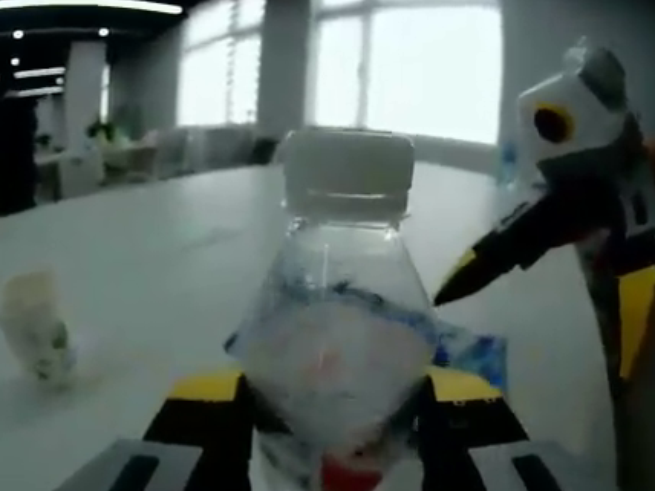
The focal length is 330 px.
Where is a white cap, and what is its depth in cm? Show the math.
Position in the image: (343, 173)
Edges: (346, 220), (350, 131)
Size in the image = √((350 - 346)² + (220 - 131)²) = 89 px
True size ≈ 2.2 cm
Depth = focal length · true size / size in the image = 330 · 2.2 / 89 = 8.2 cm
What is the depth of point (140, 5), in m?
2.776
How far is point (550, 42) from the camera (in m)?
1.610
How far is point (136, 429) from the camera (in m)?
0.161
